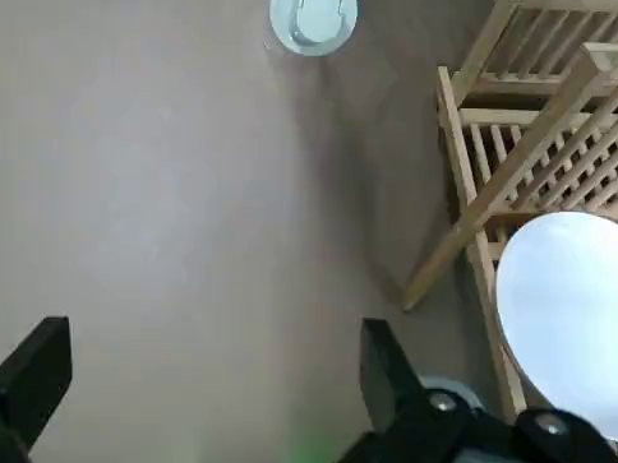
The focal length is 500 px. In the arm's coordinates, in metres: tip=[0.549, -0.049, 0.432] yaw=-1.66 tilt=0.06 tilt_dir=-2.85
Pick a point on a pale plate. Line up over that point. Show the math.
Pale plate: at (581, 325)
Where the gripper would land: (235, 142)
Gap right in the image ≈ 0.302 m
Gap up in the image ≈ -0.139 m
Image right, in the arm's axes = (cos(yaw), sin(yaw)) = (cos(-1.66), sin(-1.66)) = (-0.089, -0.996)
Image up, in the arm's axes = (-sin(yaw), cos(yaw)) = (0.996, -0.089)
Move = gap right * image right + gap up * image up = 0.302 * (-0.089, -0.996) + (-0.139) * (0.996, -0.089) = (-0.165, -0.288) m
Target = tip + move = (0.549, -0.049) + (-0.165, -0.288) = (0.384, -0.337) m
Length of the move = sqrt((-0.165)^2 + (-0.288)^2) = 0.332 m
Lined up already (within 0.02 m)? 0.332 >= 0.02, so no
